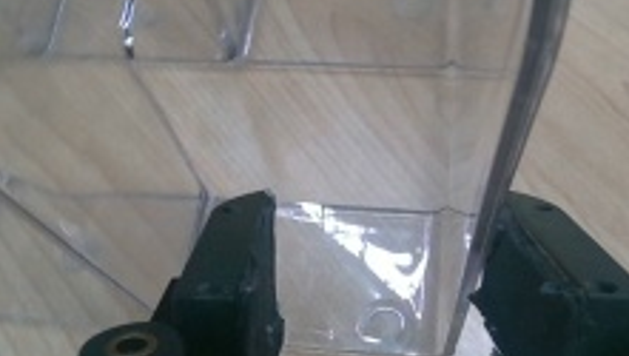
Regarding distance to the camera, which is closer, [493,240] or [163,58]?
[493,240]

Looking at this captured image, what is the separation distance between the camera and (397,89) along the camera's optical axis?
0.22 metres

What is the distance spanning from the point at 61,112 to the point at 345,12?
0.11 m

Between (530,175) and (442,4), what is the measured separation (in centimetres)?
7.6

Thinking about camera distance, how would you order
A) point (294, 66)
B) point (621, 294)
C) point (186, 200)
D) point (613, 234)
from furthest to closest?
point (294, 66), point (186, 200), point (613, 234), point (621, 294)

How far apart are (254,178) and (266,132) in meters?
0.02

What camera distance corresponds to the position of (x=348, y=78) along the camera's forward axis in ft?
0.73

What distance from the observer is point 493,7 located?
0.23 m

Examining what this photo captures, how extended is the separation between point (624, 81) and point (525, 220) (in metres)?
0.14

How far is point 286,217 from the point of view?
19.9 centimetres

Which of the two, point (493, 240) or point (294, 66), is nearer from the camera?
point (493, 240)

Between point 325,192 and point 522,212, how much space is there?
0.369 feet

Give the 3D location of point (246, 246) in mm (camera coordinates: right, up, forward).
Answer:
(-9, -9, 85)

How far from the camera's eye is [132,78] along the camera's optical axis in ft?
0.77

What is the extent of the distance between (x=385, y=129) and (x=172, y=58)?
0.09 meters

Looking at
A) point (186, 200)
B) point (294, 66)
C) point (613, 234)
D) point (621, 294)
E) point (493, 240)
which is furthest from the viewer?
point (294, 66)

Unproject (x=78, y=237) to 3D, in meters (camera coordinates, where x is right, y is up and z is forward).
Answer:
(-0.078, -0.020, 0.205)

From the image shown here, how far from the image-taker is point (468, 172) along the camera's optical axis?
199mm

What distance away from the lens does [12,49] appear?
248 millimetres

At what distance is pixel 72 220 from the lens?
209mm

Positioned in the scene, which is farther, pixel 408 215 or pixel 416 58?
pixel 416 58

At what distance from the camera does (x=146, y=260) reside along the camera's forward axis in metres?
0.20

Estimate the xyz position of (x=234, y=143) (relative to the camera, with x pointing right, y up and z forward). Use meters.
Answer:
(-0.027, 0.012, 0.215)
